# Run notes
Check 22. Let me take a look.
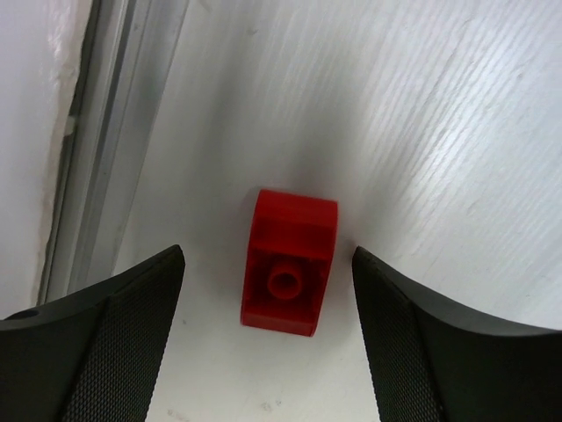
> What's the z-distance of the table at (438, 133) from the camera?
5.1 inches.
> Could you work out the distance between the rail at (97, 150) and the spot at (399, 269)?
5.5 inches.
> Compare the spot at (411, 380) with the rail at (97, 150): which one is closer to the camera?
The spot at (411, 380).
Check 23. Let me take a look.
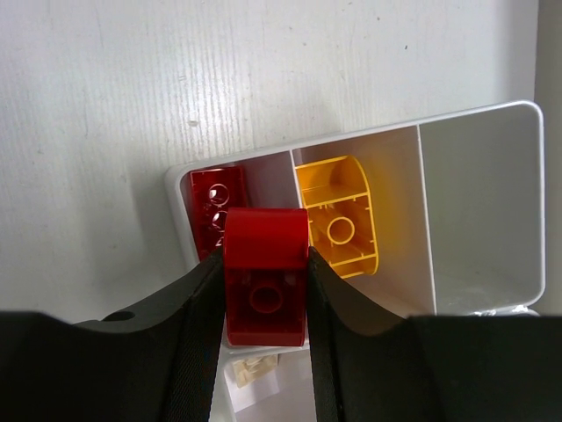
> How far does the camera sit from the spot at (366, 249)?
6.4 inches.
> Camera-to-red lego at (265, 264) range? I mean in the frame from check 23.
5.0 inches.
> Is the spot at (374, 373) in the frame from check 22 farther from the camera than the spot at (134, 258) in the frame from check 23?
No.
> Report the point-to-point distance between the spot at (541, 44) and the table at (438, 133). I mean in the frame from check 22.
1.6 inches.
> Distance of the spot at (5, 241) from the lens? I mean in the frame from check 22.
6.2 inches.
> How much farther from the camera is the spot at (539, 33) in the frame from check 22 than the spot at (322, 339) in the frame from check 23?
1.2 inches.
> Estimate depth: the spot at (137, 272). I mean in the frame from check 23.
8.5 inches.
